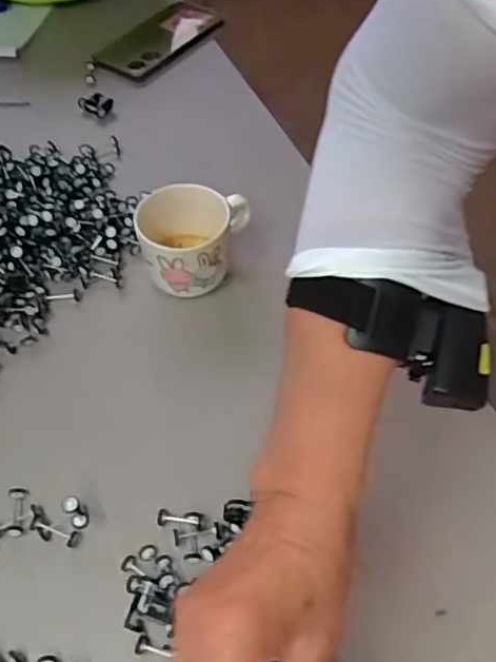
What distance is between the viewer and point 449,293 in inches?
12.68

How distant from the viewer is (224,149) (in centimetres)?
66.7

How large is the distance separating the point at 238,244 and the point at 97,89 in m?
0.27

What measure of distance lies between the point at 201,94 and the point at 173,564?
0.47m

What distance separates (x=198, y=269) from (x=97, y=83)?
0.32 metres

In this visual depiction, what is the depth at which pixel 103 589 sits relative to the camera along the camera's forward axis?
400 mm

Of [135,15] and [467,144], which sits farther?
[135,15]

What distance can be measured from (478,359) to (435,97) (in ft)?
0.42

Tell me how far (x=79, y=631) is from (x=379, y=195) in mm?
299

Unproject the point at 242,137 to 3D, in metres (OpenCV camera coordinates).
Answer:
(-0.005, -0.197, 0.664)

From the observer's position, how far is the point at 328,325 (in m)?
0.31

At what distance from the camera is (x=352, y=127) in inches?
12.04

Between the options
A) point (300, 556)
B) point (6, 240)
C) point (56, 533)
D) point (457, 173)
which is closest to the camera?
point (300, 556)

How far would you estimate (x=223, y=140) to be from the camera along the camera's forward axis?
2.188 ft

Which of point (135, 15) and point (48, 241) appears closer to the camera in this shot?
point (48, 241)

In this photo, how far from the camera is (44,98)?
0.69 meters

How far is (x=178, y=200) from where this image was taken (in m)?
0.53

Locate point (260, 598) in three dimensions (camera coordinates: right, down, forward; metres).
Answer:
(0.005, 0.110, 0.272)

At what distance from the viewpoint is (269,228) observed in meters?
0.58

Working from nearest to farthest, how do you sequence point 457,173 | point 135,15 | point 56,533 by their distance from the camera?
point 457,173 → point 56,533 → point 135,15

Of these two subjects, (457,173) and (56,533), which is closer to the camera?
(457,173)

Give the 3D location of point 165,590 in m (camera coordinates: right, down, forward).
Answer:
(-0.049, 0.154, 0.389)

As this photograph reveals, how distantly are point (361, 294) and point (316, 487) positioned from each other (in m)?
0.09
